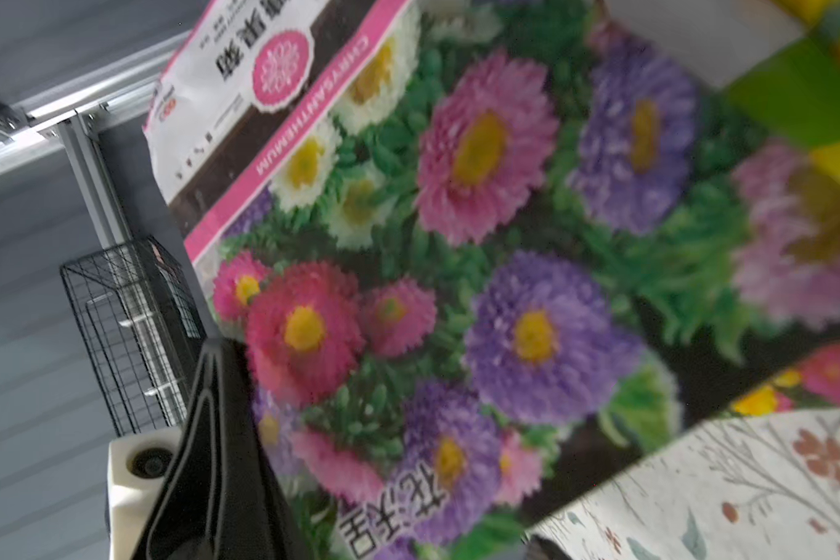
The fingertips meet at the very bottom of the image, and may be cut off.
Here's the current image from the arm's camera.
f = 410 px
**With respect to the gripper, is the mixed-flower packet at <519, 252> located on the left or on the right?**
Right.

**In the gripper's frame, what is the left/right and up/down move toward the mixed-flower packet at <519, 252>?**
2.5 cm to the right, 6.5 cm up.

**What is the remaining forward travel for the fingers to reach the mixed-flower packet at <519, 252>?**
0.9 cm.

